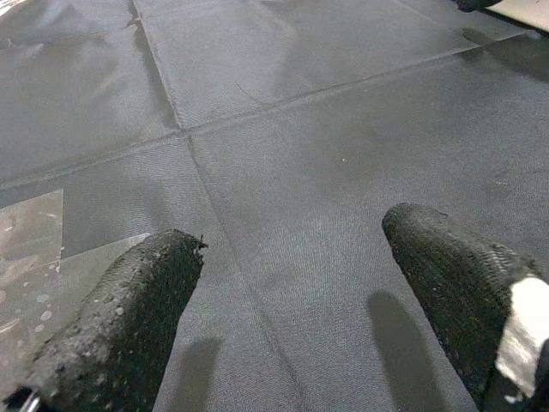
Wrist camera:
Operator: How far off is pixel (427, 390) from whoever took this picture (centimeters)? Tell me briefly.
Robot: I'd estimate 12.2 centimetres.
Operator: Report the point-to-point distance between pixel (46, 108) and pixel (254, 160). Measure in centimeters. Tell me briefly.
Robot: About 16.2 centimetres apart.
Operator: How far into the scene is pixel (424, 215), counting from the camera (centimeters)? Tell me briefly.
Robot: Approximately 8.8 centimetres.
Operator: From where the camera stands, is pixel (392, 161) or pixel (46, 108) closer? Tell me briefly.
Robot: The nearer one is pixel (392, 161).
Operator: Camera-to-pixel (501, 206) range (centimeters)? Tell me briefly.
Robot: About 16.8 centimetres.
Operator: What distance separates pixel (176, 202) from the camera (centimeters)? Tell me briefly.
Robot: Somewhere near 18.5 centimetres.
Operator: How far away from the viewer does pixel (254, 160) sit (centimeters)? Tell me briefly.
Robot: Its depth is about 20.2 centimetres.
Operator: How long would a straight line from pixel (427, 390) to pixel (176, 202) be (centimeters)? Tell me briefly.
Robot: ~13.9 centimetres
